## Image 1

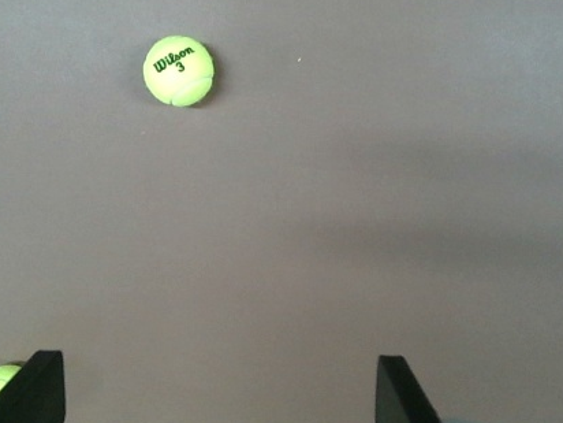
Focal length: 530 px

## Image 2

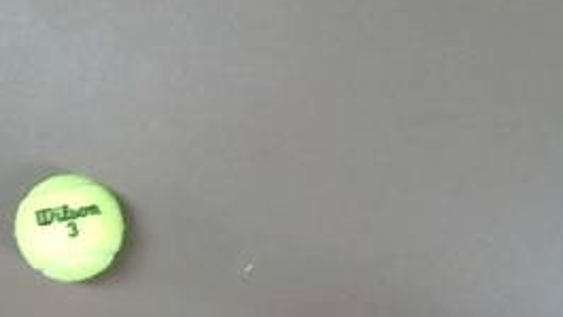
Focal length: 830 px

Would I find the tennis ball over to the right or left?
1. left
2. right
1

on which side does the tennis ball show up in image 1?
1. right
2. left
2

